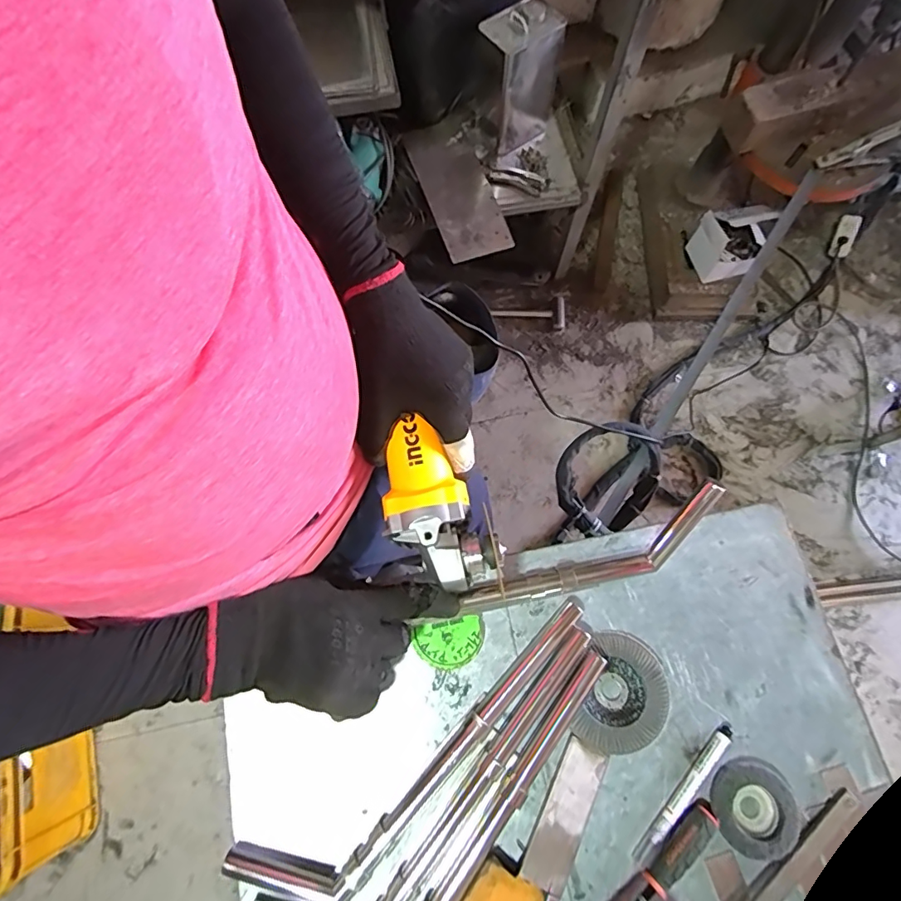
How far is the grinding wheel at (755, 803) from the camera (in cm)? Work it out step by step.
Opposite edges: (755, 757), (755, 860)
Real size parallel to the image plane ≈ 8.5 cm
Size in pixels = 860 - 757 = 103 px
Focal length ≈ 510 px
Distance = focal length × real size / size in pixels = 510 × 8.5 / 103 = 42.1 cm
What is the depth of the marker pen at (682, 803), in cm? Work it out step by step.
Opposite edges: (730, 727), (636, 864)
Real size parallel to the image plane ≈ 13.8 cm
Size in pixels = √((730 - 636)² + (864 - 727)²) = 166 px
Distance = focal length × real size / size in pixels = 510 × 13.8 / 166 = 42.4 cm
